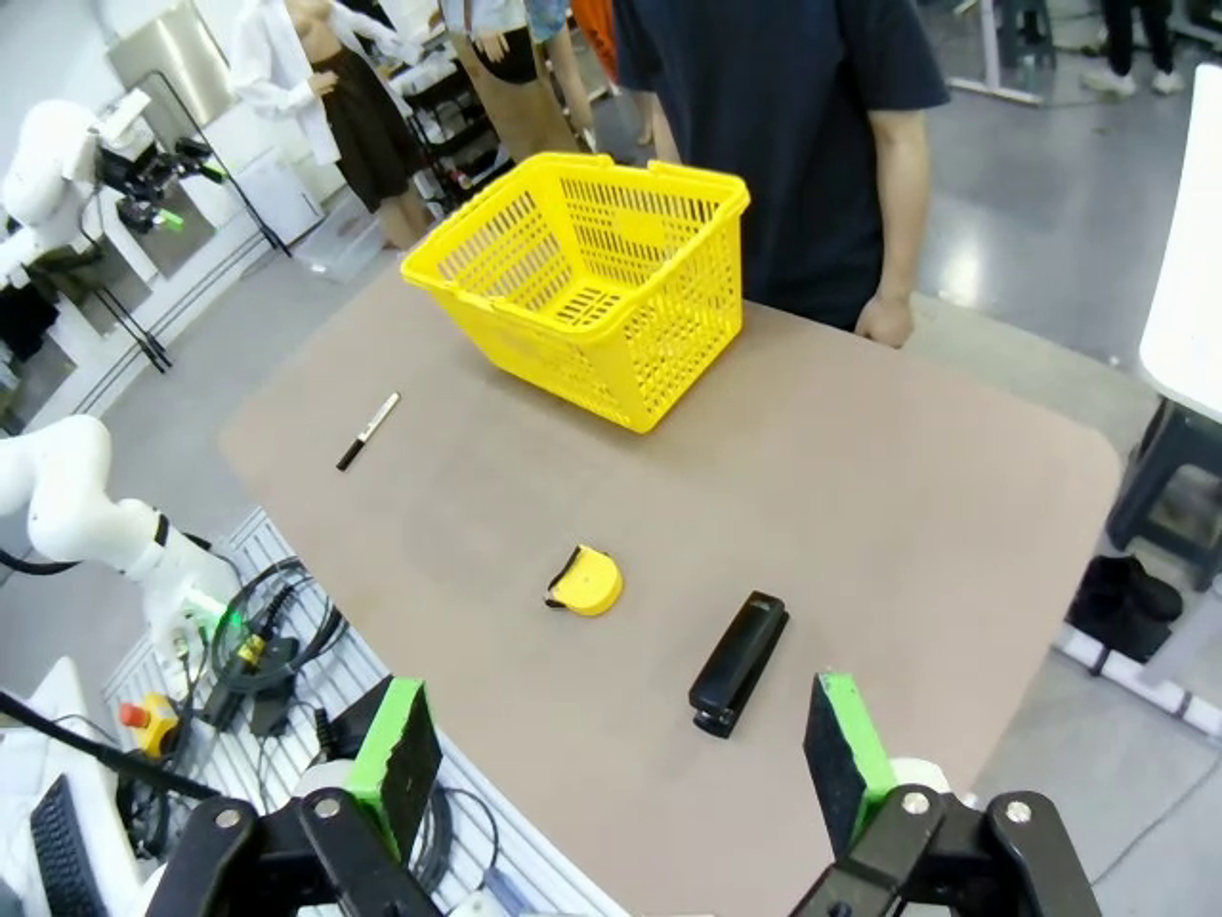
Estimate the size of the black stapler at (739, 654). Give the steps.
Physical size ≈ 12.0 cm
Edge pixels: (701, 729), (769, 597)
Size in pixels = √((769 − 701)² + (729 − 597)²) = 148 px
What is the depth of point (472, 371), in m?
0.915
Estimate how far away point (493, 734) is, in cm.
58.9
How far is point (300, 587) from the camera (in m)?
0.980
